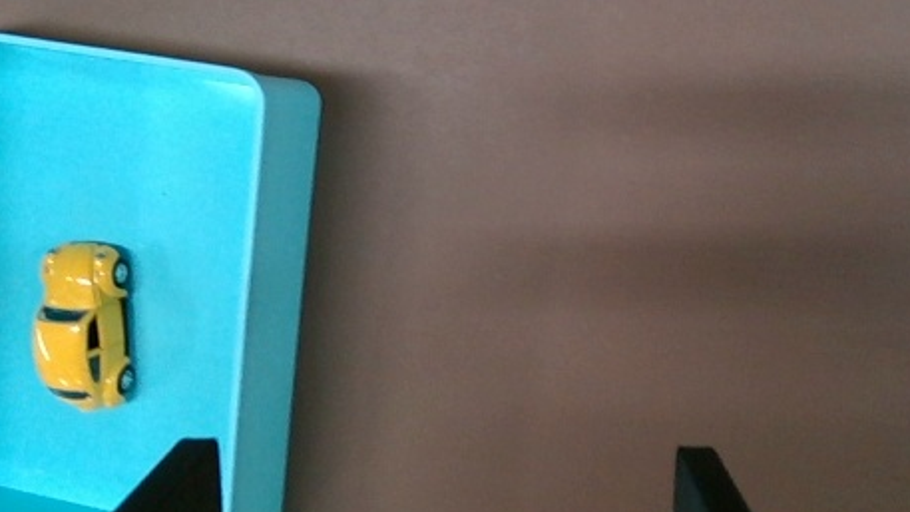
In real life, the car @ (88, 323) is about 0.102m long.
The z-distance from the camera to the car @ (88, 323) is 0.454m.
